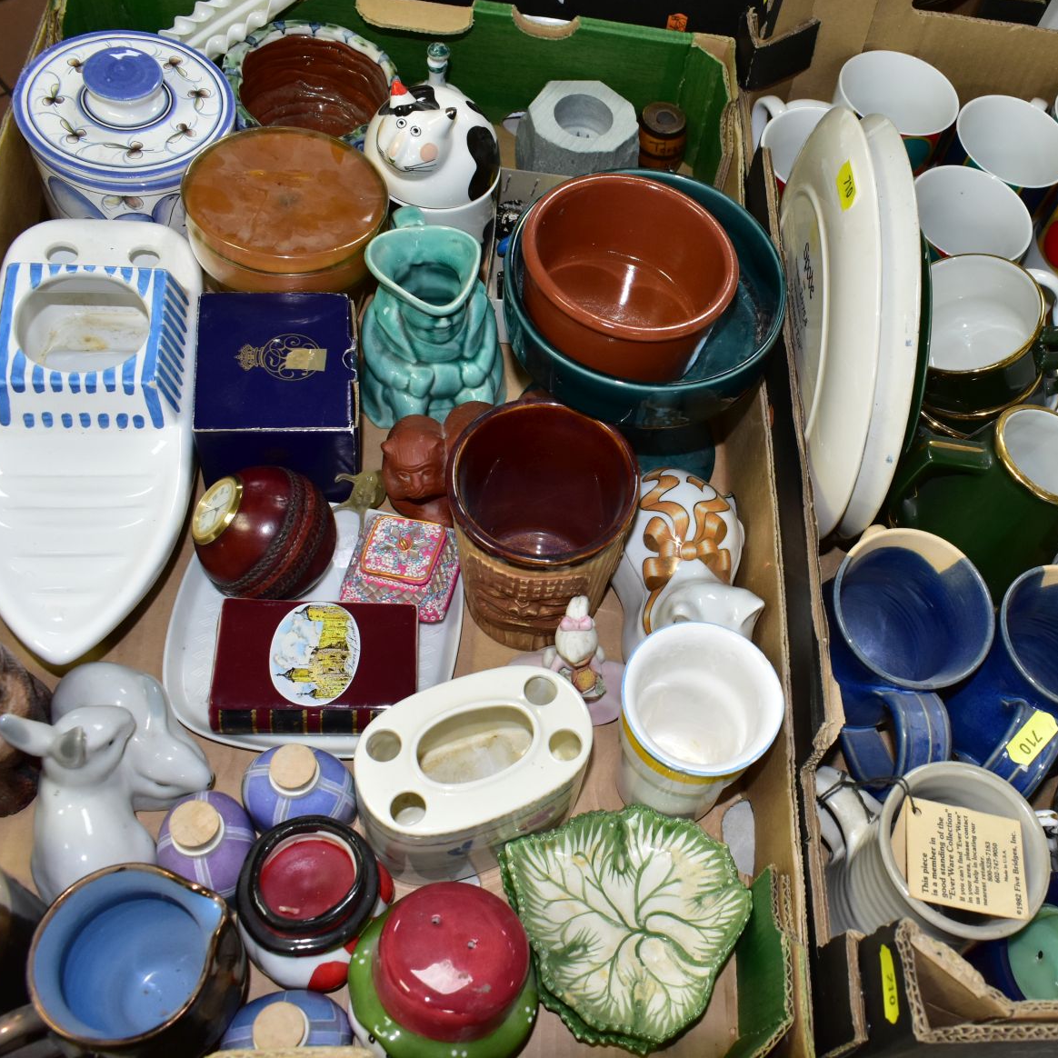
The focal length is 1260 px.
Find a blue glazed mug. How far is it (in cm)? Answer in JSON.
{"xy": [903, 643], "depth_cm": 63.2}
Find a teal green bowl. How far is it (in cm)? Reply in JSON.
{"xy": [712, 360], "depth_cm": 63.4}
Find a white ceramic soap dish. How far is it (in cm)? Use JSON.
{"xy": [82, 427], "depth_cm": 59.2}
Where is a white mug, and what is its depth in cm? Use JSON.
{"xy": [876, 863], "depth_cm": 52.6}
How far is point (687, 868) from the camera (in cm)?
54.1
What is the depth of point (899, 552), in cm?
61.5
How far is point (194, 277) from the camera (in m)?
0.64
